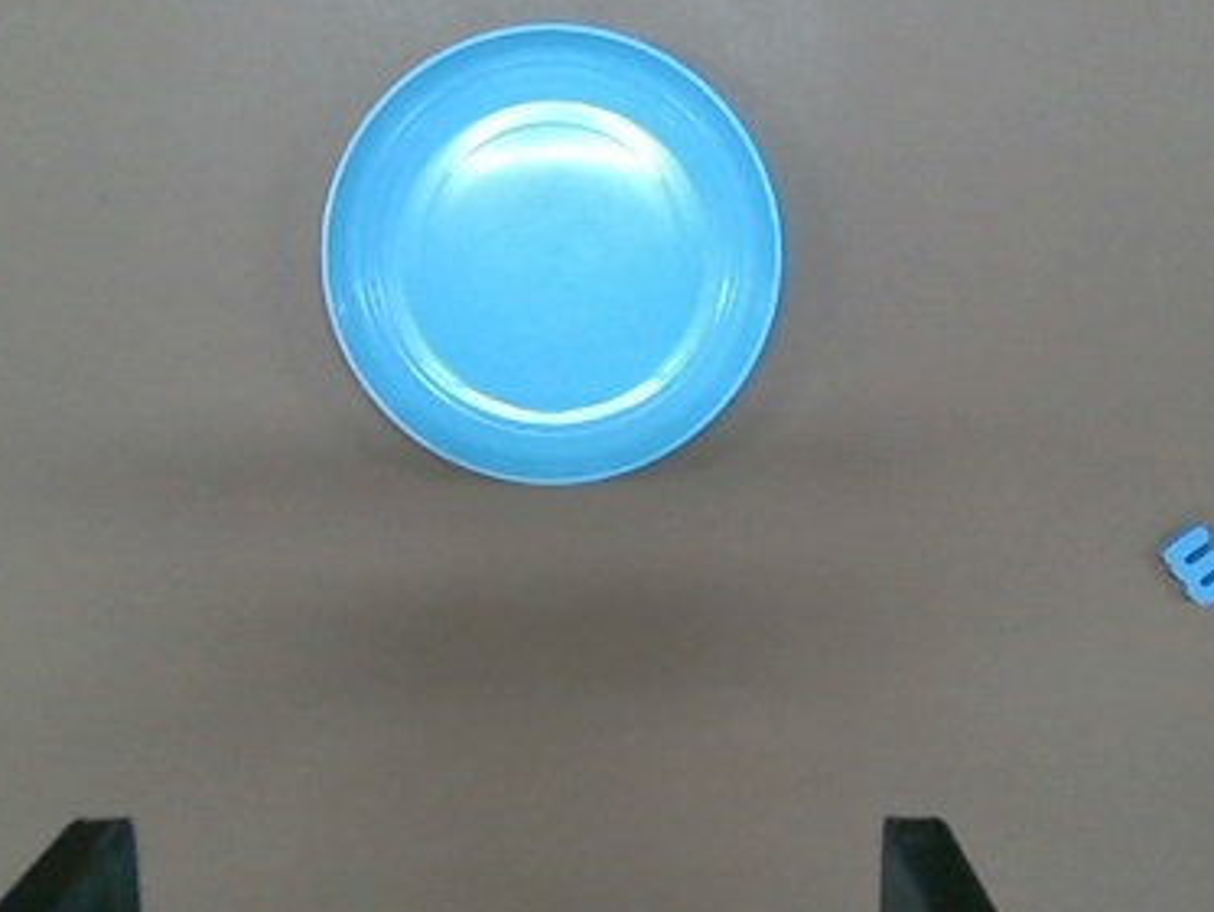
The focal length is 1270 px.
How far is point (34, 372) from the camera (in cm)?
56.7
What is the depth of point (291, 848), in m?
0.60
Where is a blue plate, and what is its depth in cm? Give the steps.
Position in the image: (551, 223)
Opposite edges: (551, 24), (551, 483)
Size in the image = 483 − 24 = 459 px
Real size ≈ 19.8 cm
Distance = focal length × real size ÷ size in the image = 1270 × 19.8 ÷ 459 = 54.8 cm
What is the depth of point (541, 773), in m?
0.60
